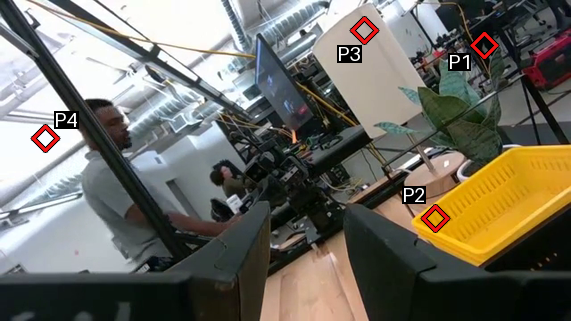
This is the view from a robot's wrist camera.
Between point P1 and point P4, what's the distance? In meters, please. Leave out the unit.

5.86

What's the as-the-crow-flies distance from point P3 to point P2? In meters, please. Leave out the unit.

0.40

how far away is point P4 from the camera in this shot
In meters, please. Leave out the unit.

3.59

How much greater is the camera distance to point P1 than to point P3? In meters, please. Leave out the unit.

3.30

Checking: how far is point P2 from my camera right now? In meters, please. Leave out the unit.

0.33

